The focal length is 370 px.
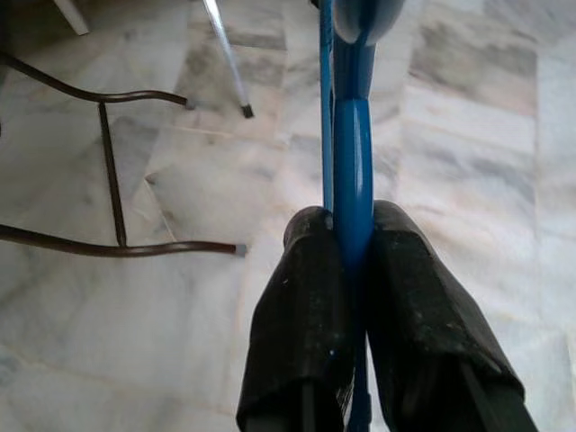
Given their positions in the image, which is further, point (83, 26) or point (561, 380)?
point (83, 26)

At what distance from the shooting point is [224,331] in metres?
0.688

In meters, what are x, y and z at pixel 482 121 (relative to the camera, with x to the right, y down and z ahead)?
(0.456, -0.213, 0.855)

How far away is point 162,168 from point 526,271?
80.4 centimetres

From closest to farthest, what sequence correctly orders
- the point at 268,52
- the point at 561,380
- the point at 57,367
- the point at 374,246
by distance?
1. the point at 374,246
2. the point at 561,380
3. the point at 57,367
4. the point at 268,52

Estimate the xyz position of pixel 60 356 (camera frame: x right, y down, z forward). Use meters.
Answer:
(-0.459, 0.291, 0.733)

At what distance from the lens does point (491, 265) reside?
70.0cm

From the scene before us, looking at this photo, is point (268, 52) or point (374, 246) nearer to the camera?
point (374, 246)

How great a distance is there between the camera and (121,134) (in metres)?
0.941

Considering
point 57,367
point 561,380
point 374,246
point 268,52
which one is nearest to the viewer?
point 374,246

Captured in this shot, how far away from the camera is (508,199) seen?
76.3 cm

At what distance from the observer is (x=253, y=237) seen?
77.3 cm

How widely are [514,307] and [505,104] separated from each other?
1.614 ft

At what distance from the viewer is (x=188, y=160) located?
882 millimetres

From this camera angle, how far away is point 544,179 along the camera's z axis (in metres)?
0.778

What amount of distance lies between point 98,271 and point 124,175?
235 millimetres

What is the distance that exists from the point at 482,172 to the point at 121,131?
88.1 centimetres

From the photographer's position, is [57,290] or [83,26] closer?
[57,290]

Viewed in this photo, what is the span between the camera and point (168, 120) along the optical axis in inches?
37.43

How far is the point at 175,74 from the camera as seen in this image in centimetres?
103.8

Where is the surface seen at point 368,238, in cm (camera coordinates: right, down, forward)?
(1.6, 0.5, 7.5)

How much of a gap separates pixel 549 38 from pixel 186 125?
0.975 m

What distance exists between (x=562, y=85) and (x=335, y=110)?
3.512 feet
